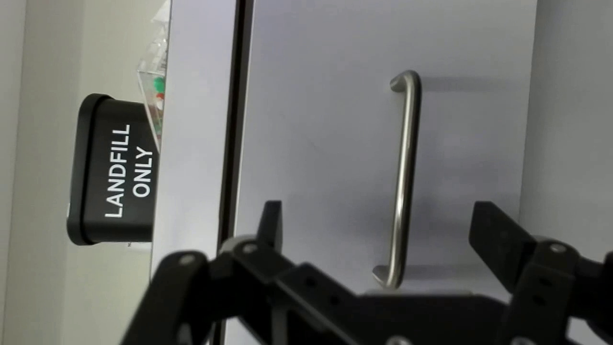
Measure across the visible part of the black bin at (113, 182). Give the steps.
Physical span ≈ 17.4 cm
Opposite edges: (108, 241), (120, 100)
Span in pixels = √((120 − 108)² + (241 − 100)²) = 142 px
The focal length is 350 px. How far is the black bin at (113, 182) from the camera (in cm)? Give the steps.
Depth = focal length × physical span / span in pixels = 350 × 17.4 / 142 = 42.9 cm
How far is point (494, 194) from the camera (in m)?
0.189
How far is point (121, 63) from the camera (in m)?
0.811
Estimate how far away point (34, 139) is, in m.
0.791
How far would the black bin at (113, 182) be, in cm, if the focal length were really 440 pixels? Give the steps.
Depth = focal length × physical span / span in pixels = 440 × 17.4 / 142 = 53.9 cm
